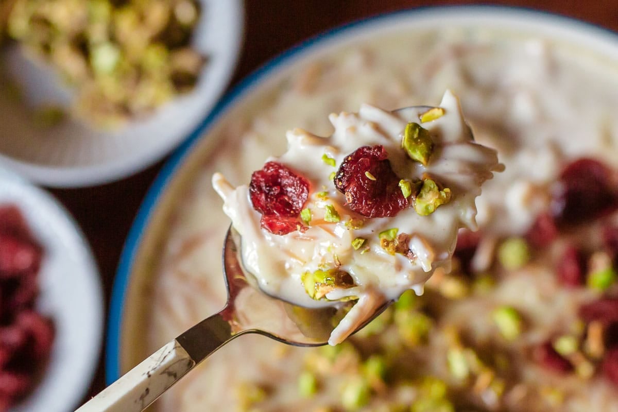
In camera coordinates, the chopped pistachio @ (x=325, y=281) has a depth of 16.9 centimeters.
In camera coordinates, the dried cranberry @ (x=370, y=183) has a depth of 16.3 centimeters.
In camera coordinates, the creamy dessert on spoon has a depth of 16.5 centimeters.
In camera coordinates, the metal spoon head @ (x=278, y=309) has a depth of 18.4 centimeters.
